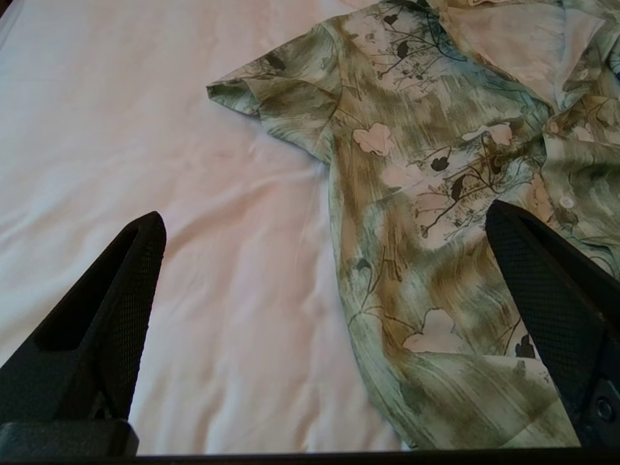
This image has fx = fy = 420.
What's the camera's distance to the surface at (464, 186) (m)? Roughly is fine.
0.38 meters.
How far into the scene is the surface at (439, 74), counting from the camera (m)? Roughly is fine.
0.49 meters.
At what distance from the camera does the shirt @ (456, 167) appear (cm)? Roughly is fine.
39 centimeters.
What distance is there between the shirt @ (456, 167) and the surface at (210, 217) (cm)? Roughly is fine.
22 centimeters.
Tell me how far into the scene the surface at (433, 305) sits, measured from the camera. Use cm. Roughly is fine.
31 centimeters.
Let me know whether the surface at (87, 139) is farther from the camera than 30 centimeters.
Yes.
